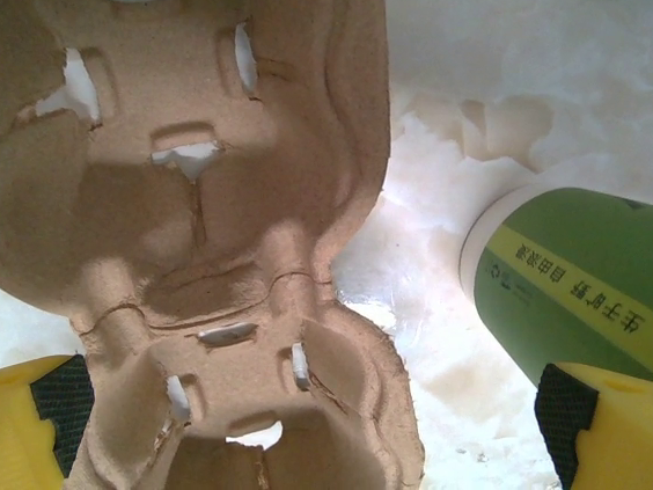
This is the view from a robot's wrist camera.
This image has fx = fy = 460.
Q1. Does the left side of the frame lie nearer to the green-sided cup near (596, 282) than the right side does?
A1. no

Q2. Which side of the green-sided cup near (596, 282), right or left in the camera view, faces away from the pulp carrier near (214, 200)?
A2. right

